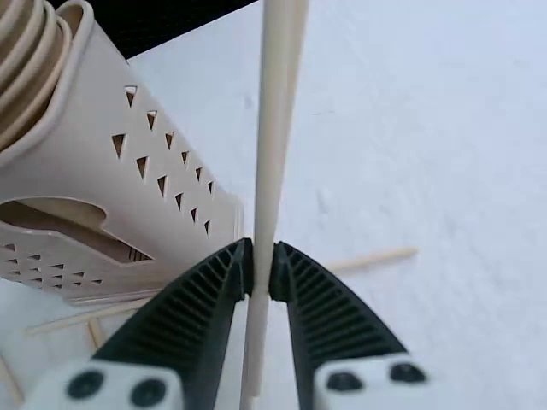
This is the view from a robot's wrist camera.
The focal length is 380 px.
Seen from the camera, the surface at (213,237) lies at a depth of 0.231 meters.
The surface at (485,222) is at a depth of 0.232 meters.
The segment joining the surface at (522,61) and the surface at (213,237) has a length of 0.254 meters.
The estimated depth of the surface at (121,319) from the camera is 0.270 meters.
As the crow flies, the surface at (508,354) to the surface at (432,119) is 0.161 meters.
